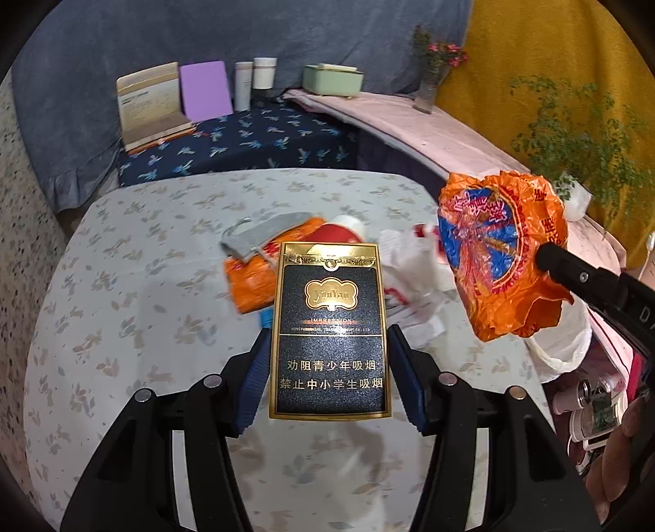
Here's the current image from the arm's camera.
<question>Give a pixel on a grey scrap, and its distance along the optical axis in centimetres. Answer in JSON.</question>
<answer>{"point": [262, 233], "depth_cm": 26.5}</answer>
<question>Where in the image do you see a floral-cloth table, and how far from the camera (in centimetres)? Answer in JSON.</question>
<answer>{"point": [135, 310], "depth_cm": 21.5}</answer>
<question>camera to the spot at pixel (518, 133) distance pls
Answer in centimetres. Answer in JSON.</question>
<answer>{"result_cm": 74.7}</answer>
